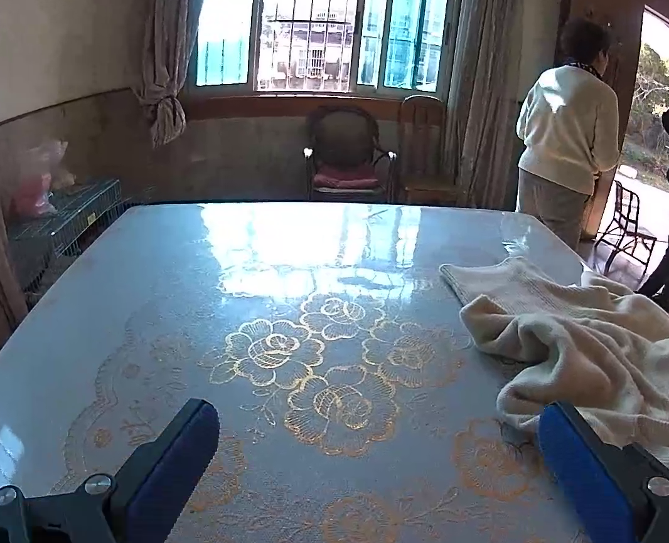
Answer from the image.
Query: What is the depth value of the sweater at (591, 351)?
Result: ~31.2 centimetres
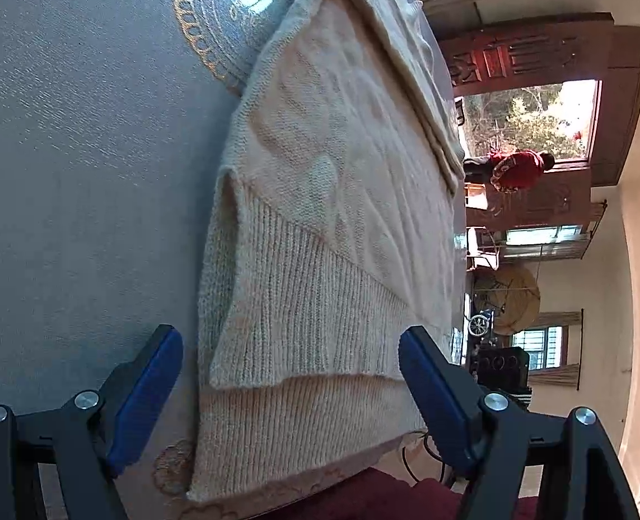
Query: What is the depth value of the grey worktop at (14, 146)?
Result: ~6.3 centimetres
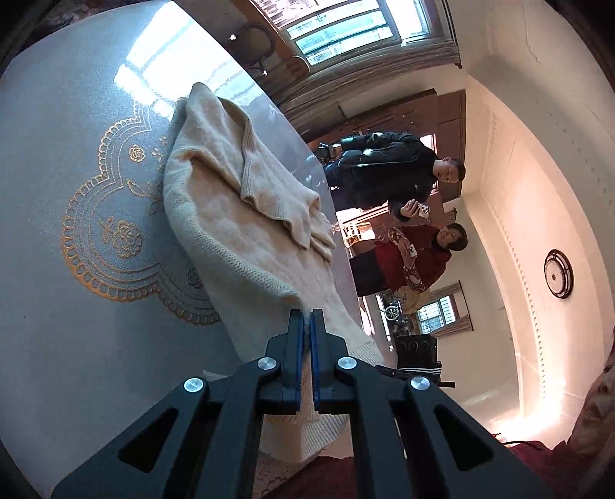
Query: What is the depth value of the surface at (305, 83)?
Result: ~196.3 centimetres
